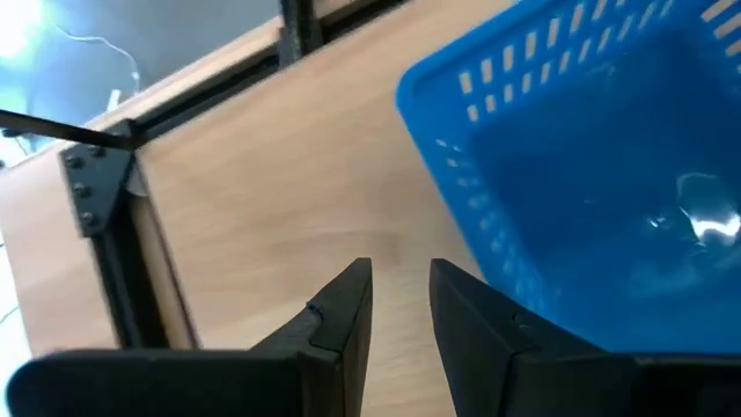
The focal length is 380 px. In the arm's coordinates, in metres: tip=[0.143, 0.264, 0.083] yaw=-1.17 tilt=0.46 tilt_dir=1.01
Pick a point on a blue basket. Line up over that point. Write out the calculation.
Blue basket: pixel (570, 110)
Going straight down, the gripper lands at: (442, 251)
Gap right in the image ≈ 0.064 m
Gap up in the image ≈ 0.072 m
Image right, in the arm's axes = (cos(yaw), sin(yaw)) = (cos(-1.17), sin(-1.17)) = (0.390, -0.921)
Image up, in the arm's axes = (-sin(yaw), cos(yaw)) = (0.921, 0.390)
Move = gap right × image right + gap up × image up = 0.064 × (0.390, -0.921) + 0.072 × (0.921, 0.390) = (0.091, -0.031) m
New position = tip + move = (0.143, 0.264) + (0.091, -0.031) = (0.234, 0.233) m
Length of the move = √(0.091² + (-0.031)²) = 0.096 m
Already lined up (within 0.02 m)? 0.096 ≥ 0.02, so no
